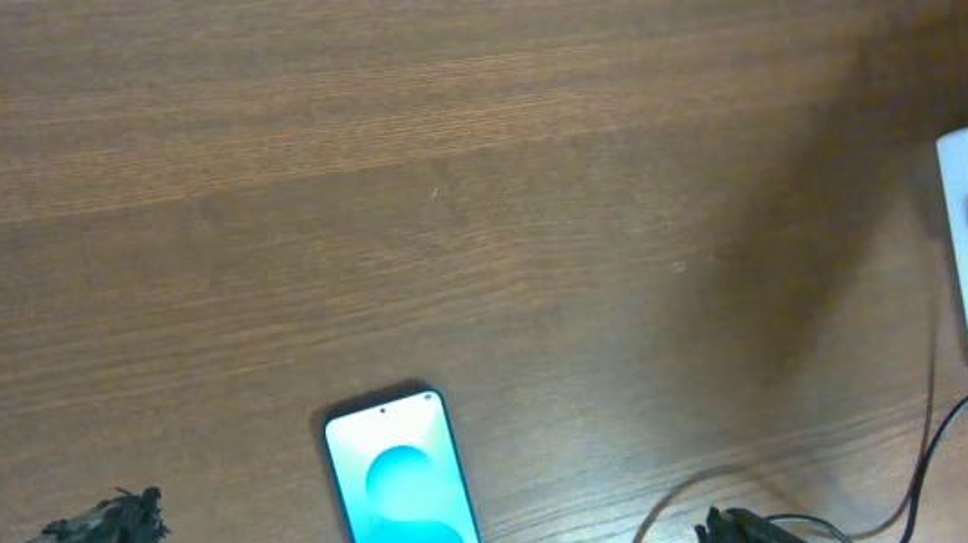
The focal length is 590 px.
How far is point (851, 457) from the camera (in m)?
0.450
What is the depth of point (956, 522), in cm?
47.6
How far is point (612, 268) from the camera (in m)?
0.401
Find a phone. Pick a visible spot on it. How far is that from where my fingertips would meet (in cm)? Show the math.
Where the fingertips would meet: at (436, 535), depth ≈ 9.5 cm
Phone: at (395, 462), depth ≈ 35.0 cm
Forward = object depth − fingertip depth = 35.0 − 9.5 = 25.5 cm
Right of the fingertips ≈ -2.7 cm
Down from the fingertips ≈ 4.7 cm
Distance = √(forward² + right² + down²) = √(25.5² + (-2.7)² + 4.7²) = 26.1 cm
